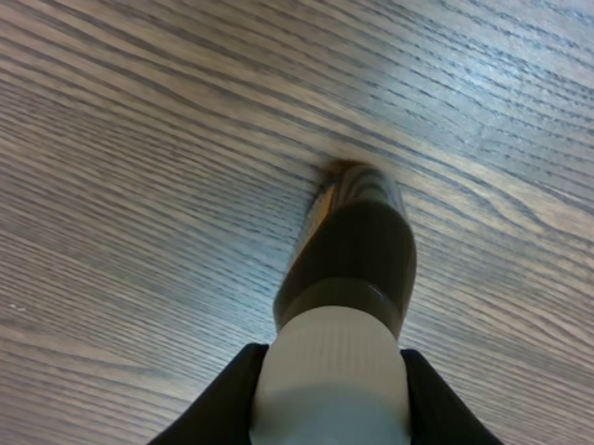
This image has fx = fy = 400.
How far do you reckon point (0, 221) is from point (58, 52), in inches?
about 3.4 in
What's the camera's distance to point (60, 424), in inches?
about 9.6 in
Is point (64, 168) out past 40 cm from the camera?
no
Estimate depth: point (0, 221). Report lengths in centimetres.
about 19.6 cm
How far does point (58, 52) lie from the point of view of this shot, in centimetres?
about 16.3 cm
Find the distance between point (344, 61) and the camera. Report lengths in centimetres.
about 15.0 cm
